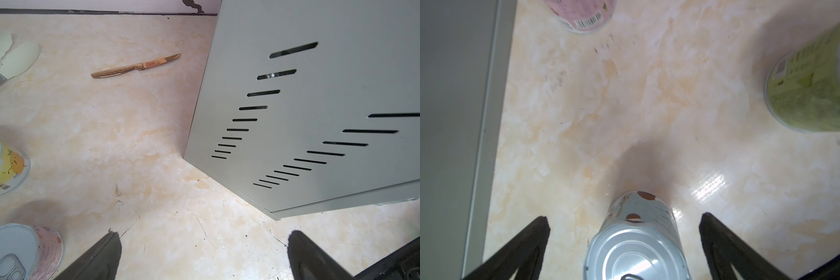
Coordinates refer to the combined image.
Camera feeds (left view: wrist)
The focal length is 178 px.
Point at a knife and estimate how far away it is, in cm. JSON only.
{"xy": [135, 67], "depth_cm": 42.0}
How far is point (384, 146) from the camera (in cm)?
13.0
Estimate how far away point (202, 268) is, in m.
0.28
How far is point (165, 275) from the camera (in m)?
0.27
